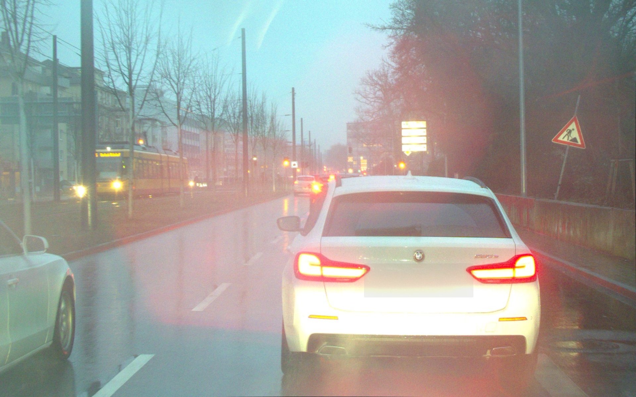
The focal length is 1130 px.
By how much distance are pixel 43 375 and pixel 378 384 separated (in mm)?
2503

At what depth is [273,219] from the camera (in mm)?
7192

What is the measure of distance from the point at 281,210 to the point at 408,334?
1.11 meters

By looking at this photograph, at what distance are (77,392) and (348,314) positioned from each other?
2025 mm

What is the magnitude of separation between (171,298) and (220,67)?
32.9 ft

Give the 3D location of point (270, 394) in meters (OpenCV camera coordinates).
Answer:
(-0.29, 1.26, 7.20)

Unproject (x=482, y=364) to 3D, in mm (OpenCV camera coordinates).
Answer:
(1034, 1048, 7031)

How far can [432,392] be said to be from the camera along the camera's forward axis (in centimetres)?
702

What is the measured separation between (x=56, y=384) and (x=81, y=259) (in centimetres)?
1131

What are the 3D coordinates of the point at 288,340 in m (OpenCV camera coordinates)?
(-0.17, 0.91, 7.10)

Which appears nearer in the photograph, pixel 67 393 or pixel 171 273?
pixel 171 273

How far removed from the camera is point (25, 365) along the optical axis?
25.3 ft

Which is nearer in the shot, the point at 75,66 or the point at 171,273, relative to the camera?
the point at 171,273

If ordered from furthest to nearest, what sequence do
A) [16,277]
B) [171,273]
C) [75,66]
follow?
1. [75,66]
2. [16,277]
3. [171,273]

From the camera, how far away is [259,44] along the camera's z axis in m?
16.9

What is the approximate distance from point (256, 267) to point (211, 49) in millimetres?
10316

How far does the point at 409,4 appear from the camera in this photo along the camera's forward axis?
54.7 feet

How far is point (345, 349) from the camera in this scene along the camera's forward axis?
7040 millimetres

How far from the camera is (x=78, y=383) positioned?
27.1ft

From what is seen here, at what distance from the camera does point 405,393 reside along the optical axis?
23.1 ft

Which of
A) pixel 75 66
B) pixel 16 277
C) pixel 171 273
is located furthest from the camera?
pixel 75 66

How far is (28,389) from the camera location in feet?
25.2

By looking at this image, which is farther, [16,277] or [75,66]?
[75,66]
